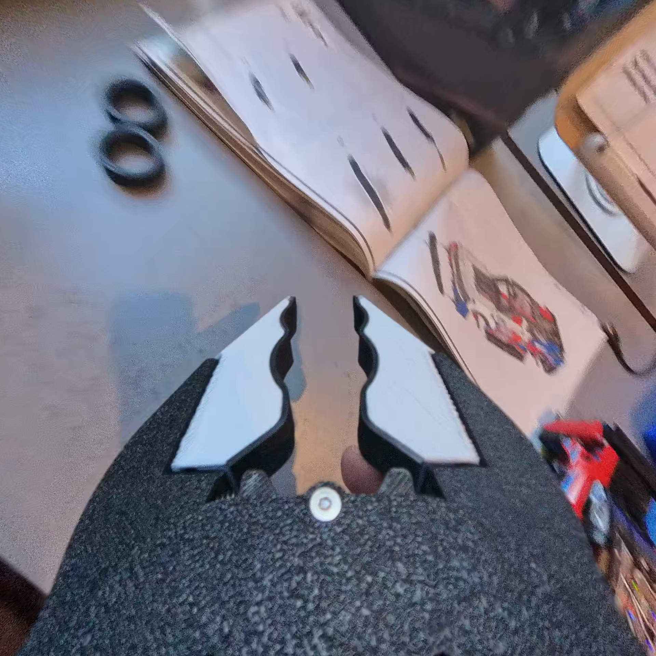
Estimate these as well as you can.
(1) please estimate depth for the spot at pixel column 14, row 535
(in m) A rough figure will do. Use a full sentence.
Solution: The camera sees the spot at pixel column 14, row 535 at a depth of 0.15 m.
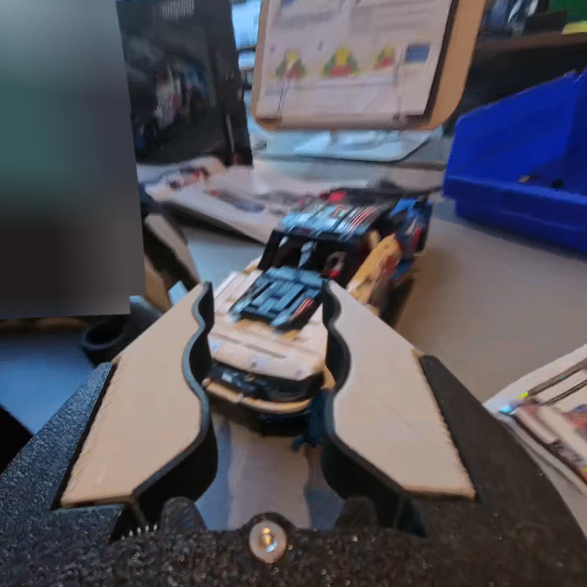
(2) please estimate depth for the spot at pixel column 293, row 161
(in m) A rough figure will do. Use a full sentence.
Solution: The camera sees the spot at pixel column 293, row 161 at a depth of 0.67 m.
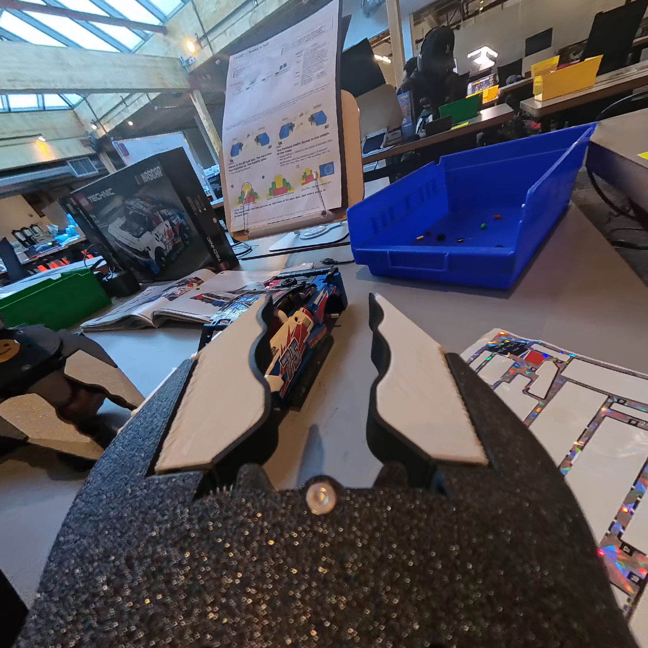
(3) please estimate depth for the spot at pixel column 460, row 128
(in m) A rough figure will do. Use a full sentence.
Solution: The camera sees the spot at pixel column 460, row 128 at a depth of 1.30 m.
